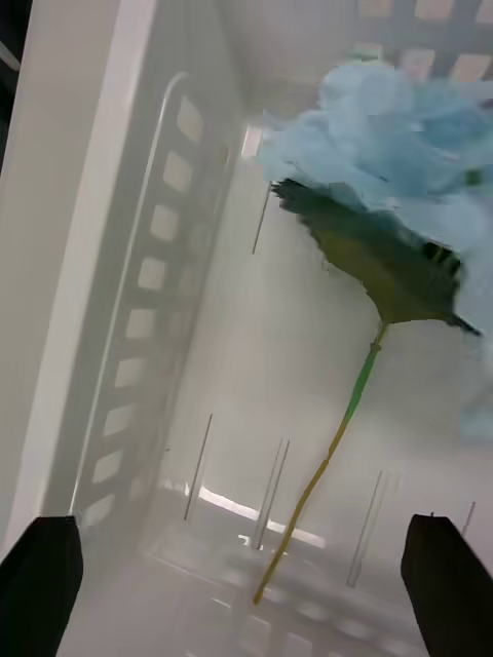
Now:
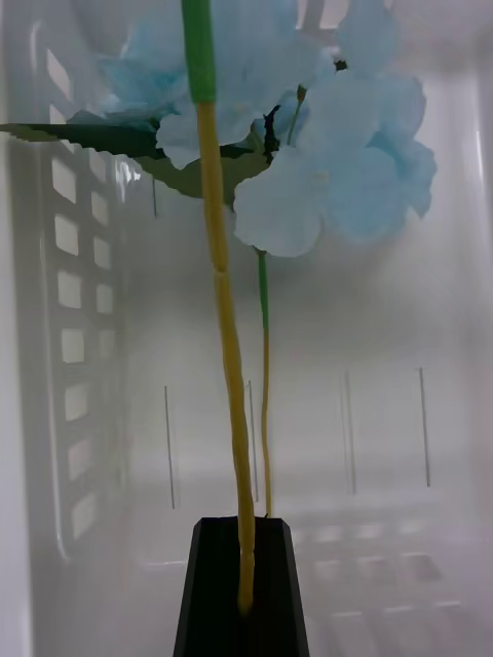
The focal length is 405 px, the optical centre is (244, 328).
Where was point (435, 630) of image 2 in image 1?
out of view
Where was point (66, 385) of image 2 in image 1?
[112, 407]
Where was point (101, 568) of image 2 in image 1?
[103, 553]
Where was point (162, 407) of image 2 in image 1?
[202, 432]
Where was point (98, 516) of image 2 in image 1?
[113, 513]
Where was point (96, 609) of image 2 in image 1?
[87, 585]
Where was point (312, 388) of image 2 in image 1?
[346, 472]
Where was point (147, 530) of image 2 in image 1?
[157, 528]
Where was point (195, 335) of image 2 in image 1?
[252, 379]
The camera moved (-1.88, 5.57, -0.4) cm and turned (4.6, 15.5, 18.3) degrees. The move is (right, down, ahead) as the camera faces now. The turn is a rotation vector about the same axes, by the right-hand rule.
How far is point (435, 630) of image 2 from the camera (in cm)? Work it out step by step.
In image 1: out of view, so can't triangulate
Estimated depth ~ 18.6 cm
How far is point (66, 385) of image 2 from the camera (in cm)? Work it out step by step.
In image 1: (112, 407)
Lens distortion: small
Corrected for the turn = (112, 407) rotated by (-4.6, -15.5, -18.3) degrees = (17, 517)
Disparity in y = 517 - 385 = 132 px
Pixels from centre = 517 - 328 = 189 px
Depth = (focal length * move down - pixels from centre * move ahead) / disparity = (405 * 5.57 - 189 * (-0.4)) / 132 = (2255.85 - (-75.6)) / 132 = 2331.45 / 132 = 17.7 cm
